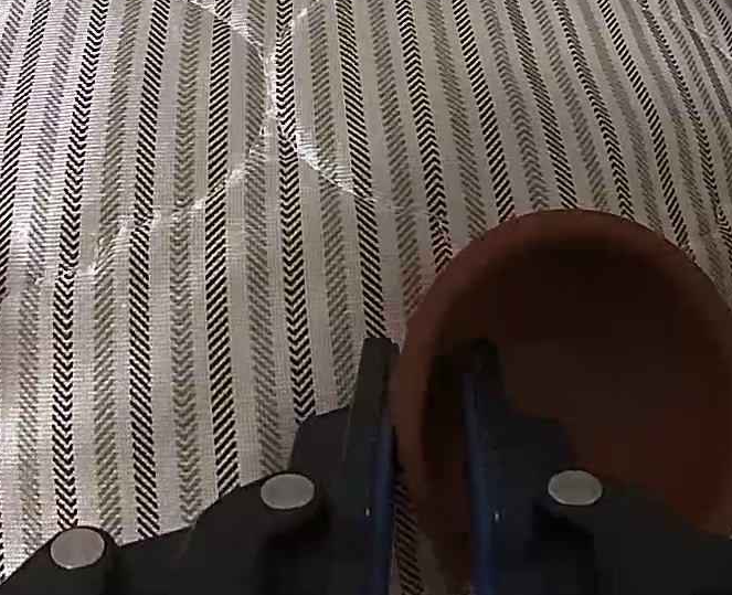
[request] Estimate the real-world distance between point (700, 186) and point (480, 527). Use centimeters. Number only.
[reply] 12.9
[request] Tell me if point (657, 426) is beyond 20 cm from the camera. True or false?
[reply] False
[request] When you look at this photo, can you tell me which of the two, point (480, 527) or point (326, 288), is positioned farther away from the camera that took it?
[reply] point (326, 288)
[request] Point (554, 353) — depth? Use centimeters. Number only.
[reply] 13.7
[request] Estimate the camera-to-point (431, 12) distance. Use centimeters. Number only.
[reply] 16.9
